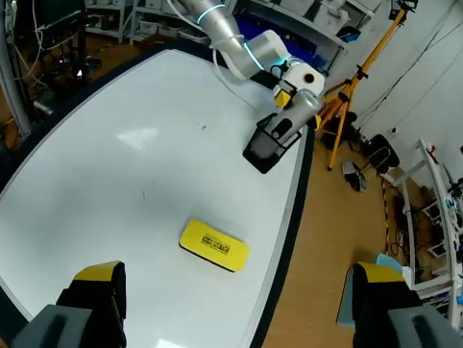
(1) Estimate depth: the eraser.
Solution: around 306 mm
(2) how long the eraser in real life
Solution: around 112 mm
